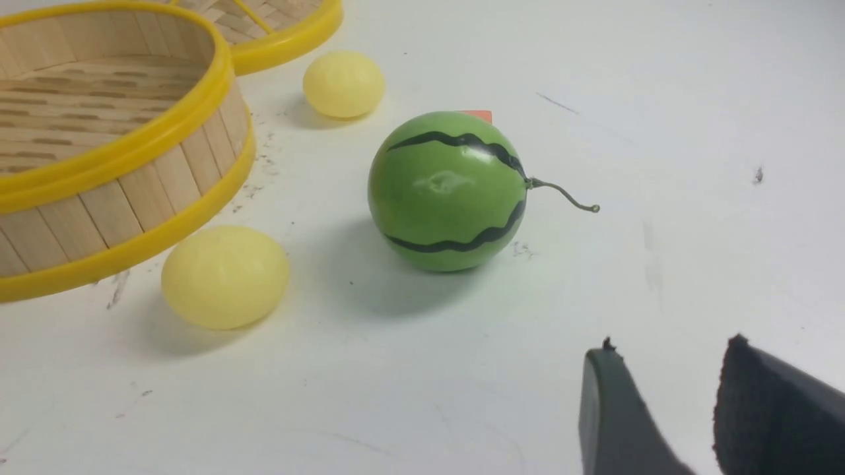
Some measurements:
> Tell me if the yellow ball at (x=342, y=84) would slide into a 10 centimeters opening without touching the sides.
yes
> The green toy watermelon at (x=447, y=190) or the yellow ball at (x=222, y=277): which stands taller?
green toy watermelon
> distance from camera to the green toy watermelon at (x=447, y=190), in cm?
25.2
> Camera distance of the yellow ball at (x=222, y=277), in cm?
25.8
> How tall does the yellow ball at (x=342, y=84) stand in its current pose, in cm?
3.7
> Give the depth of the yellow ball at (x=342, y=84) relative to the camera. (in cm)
39.3
